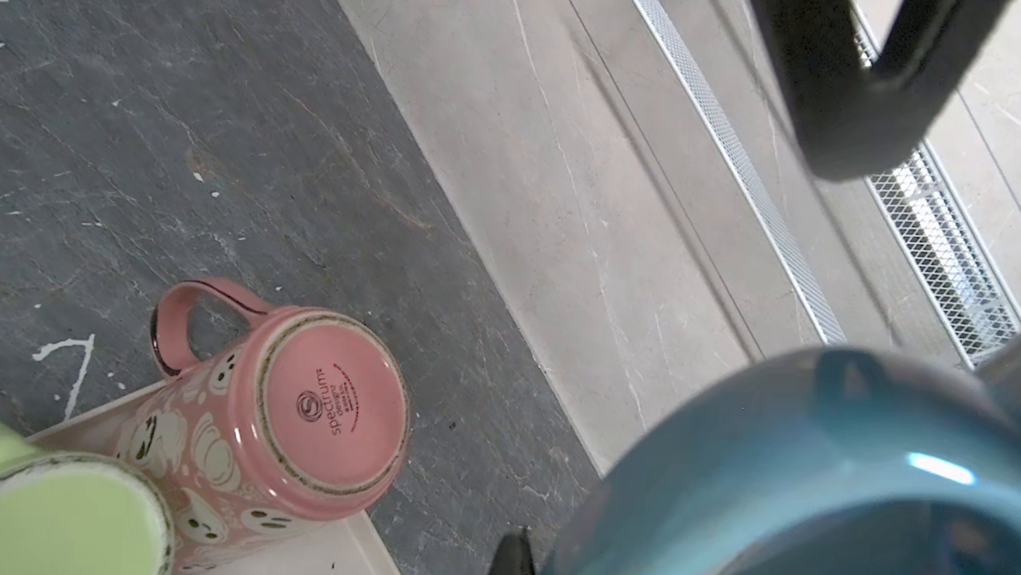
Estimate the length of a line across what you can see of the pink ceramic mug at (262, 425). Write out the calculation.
True span ≈ 12.5 cm
Endpoints: (206, 278), (302, 530)
Span in the image = √((302 - 206)² + (530 - 278)²) = 270 px
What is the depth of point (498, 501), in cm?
45.7
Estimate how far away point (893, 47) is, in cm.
7.2
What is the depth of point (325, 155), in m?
0.468
